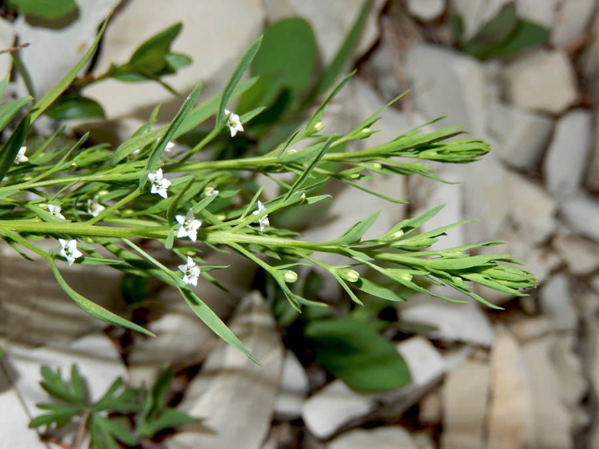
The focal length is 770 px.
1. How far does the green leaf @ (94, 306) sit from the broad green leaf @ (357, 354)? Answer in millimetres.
87
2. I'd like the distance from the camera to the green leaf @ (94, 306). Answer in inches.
4.6
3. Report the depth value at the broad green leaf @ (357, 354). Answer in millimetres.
188
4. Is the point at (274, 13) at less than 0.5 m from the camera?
Yes
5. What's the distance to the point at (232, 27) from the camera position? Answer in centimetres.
19.0
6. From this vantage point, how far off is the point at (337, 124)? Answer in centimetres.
20.4
